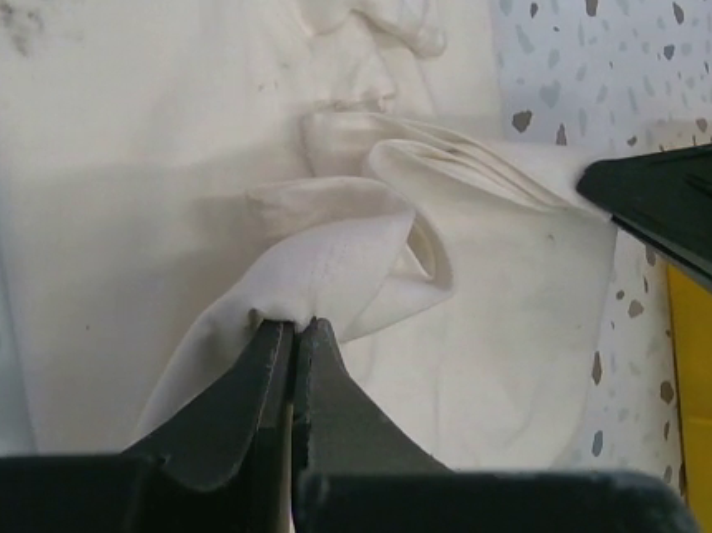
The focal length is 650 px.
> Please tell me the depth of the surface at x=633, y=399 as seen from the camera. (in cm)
about 43.3 cm
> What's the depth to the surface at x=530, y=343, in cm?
about 29.1 cm
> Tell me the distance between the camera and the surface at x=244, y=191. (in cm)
about 22.8 cm
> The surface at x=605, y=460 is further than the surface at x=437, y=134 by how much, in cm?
about 16.9 cm
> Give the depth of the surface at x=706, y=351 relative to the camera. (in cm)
about 44.9 cm
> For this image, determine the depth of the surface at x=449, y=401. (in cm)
about 27.9 cm
